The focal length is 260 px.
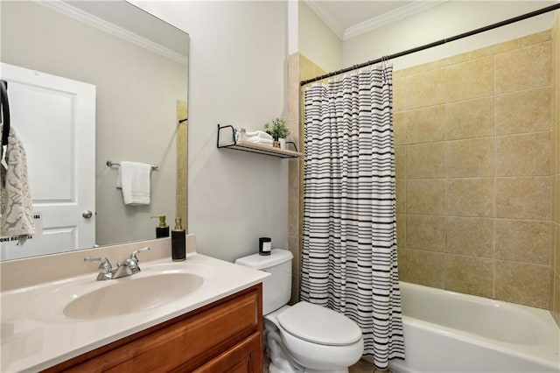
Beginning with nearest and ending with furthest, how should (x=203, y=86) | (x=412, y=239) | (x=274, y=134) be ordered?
(x=203, y=86) < (x=274, y=134) < (x=412, y=239)

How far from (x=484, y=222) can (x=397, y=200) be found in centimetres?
61

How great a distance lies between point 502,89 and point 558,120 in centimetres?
45

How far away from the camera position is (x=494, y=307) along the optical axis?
70.8 inches

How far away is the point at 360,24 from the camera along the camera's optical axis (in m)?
2.55

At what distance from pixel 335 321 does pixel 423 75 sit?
2.04 m

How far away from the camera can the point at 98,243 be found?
1.11 meters

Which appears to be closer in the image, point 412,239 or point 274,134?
point 274,134

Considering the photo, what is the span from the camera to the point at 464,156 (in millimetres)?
2004

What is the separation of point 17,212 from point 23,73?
1.91 feet

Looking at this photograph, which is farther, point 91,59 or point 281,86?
point 281,86

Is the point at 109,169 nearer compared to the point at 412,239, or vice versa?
the point at 109,169

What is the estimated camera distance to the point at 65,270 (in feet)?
3.31

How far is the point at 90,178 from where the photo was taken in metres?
1.11

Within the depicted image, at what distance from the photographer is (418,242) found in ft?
7.21

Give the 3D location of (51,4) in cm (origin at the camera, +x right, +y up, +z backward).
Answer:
(-87, 69, -101)

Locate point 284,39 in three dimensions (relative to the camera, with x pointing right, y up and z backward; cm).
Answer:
(4, 120, -217)

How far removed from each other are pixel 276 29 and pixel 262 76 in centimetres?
46

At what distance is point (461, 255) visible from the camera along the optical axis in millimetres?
2012

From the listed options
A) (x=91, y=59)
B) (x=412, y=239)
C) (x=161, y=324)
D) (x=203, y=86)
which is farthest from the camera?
(x=412, y=239)

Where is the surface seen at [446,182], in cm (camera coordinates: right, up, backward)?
(131, 3, -208)

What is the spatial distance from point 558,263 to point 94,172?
2.44m

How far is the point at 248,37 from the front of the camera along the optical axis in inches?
72.2
